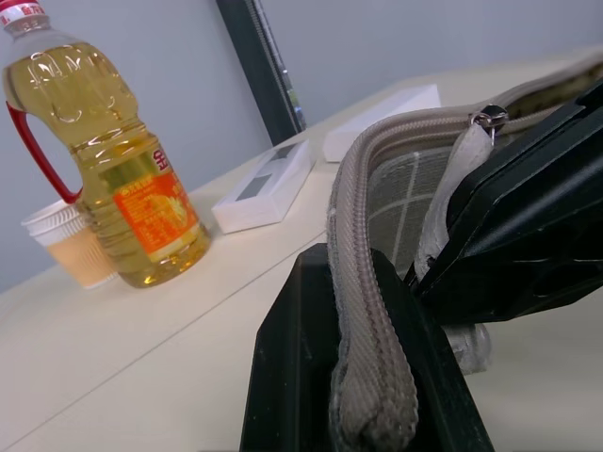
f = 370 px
(1) From the camera's point of view, is the grid pouch seen at column 400, row 201 more than 5 centimeters away? (Y/N)
Solution: Y
(2) Range to the surface at column 364, row 174? Use cm. Reply in plain English.
Solution: It's about 8.1 centimeters away.
(3) What distance separates the surface at column 490, row 117 from the camera? Use cm. Reply in plain English.
Solution: The surface at column 490, row 117 sits about 9.1 centimeters away.
